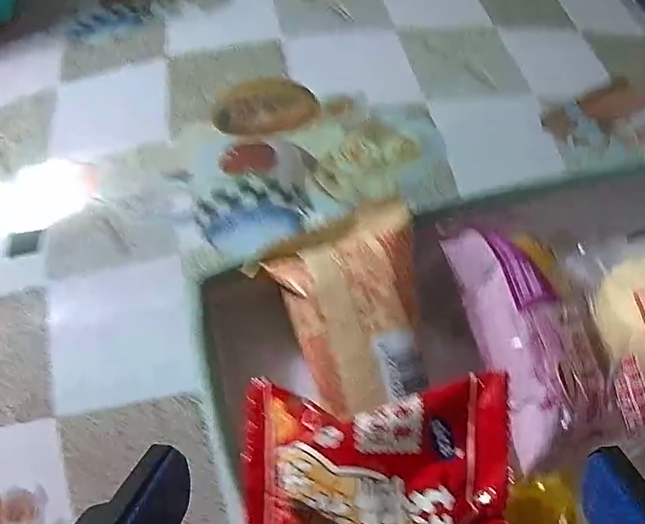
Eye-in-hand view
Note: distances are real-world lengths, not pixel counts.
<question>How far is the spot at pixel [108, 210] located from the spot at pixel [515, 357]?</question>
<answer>18.9 centimeters</answer>
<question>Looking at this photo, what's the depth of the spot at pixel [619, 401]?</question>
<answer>16.3 centimeters</answer>
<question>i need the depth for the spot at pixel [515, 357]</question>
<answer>17.0 centimeters</answer>
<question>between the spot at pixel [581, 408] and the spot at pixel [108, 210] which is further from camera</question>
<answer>The spot at pixel [108, 210]</answer>
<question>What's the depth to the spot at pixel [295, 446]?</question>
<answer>13.5 centimeters</answer>
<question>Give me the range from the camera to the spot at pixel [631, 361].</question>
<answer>16.5 centimeters</answer>
